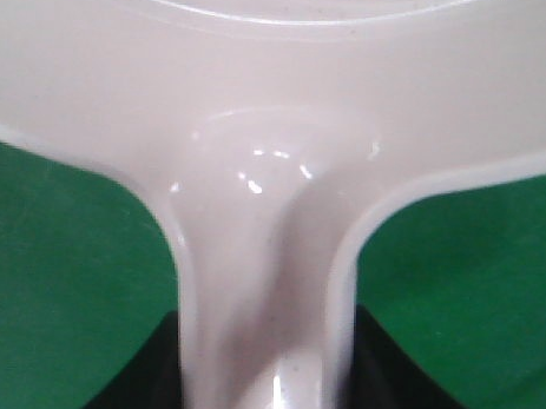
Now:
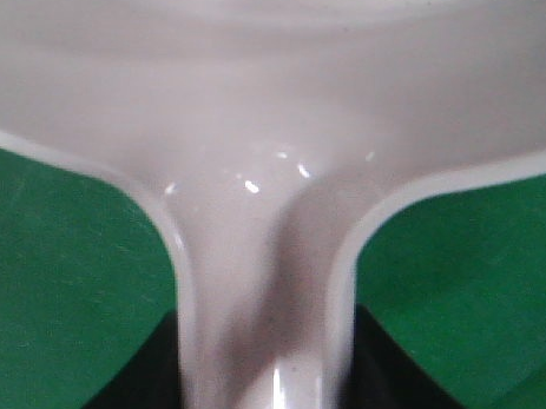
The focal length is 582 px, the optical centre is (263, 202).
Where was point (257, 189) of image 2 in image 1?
[260, 188]
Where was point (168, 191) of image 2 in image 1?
[172, 190]
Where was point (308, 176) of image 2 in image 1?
[309, 176]
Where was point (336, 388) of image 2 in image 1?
on the gripper
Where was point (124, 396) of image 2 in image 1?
on the gripper
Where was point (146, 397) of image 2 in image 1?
on the gripper
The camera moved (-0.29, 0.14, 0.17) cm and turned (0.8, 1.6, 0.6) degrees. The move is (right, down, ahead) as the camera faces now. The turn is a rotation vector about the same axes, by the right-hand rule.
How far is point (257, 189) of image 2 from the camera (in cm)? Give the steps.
Same point in image 1: (260, 188)
Lens distortion: small
Corrected for the turn = (260, 188) rotated by (-0.8, -1.6, -0.6) degrees = (244, 196)
Disparity in x = 244 - 257 = -13 px
Pixels from centre = 244 - 263 = -19 px
Depth = (focal length × move right - pixels from centre × move ahead) / disparity = (582 × (-0.29) - (-19) × 0.17) / (-13) = (-168.78 - (-3.23)) / (-13) = -165.55 / (-13) = 12.7 cm
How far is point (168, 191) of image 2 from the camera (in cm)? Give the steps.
Same point in image 1: (172, 190)
Lens distortion: small
Corrected for the turn = (172, 190) rotated by (-0.8, -1.6, -0.6) degrees = (155, 199)
Disparity in x = 155 - 168 = -13 px
Pixels from centre = 155 - 263 = -108 px
Depth = (focal length × move right - pixels from centre × move ahead) / disparity = (582 × (-0.29) - (-108) × 0.17) / (-13) = (-168.78 - (-18.36)) / (-13) = -150.42 / (-13) = 11.6 cm
